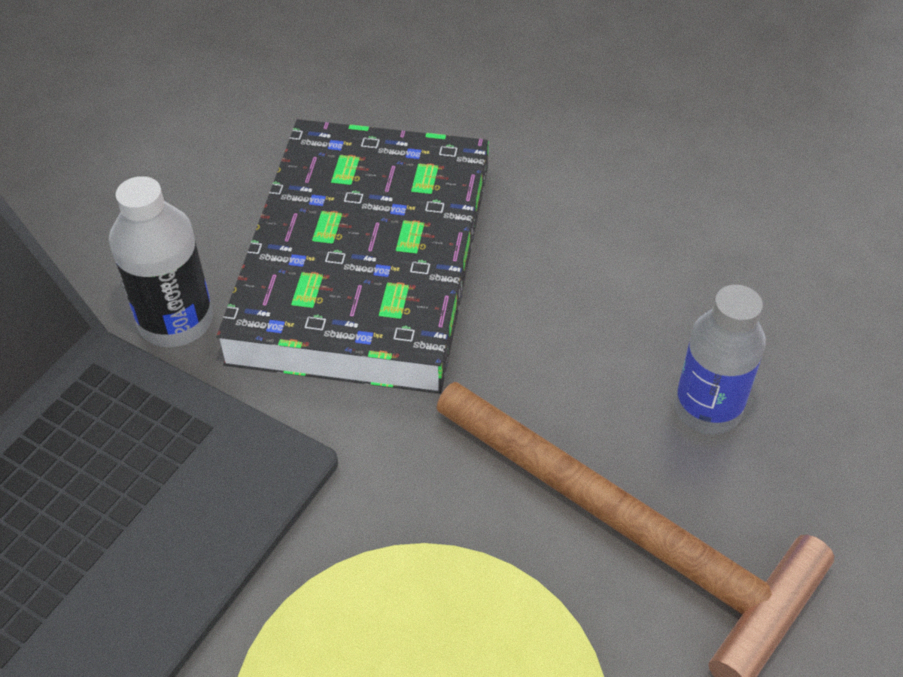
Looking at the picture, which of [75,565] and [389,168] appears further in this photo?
[389,168]

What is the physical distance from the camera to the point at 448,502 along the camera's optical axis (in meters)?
0.794

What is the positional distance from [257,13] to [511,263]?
1.334 feet

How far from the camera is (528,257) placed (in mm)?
936

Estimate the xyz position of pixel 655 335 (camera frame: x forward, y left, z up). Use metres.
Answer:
(0.885, -0.155, 0.002)

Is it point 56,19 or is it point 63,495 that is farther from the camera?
point 56,19

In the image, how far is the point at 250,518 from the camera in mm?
773

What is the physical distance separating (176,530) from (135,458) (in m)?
0.067

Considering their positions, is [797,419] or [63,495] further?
[797,419]

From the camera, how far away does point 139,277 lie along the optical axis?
32.21 inches

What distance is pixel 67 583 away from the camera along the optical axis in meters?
0.743

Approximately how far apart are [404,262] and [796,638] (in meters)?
0.385

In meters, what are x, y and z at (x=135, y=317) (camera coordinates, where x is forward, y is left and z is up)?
(0.867, 0.235, 0.016)

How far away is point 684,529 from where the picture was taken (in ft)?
2.488

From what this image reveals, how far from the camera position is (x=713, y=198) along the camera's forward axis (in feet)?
3.209

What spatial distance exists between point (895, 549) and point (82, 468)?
55.0 cm

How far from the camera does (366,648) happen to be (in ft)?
2.377
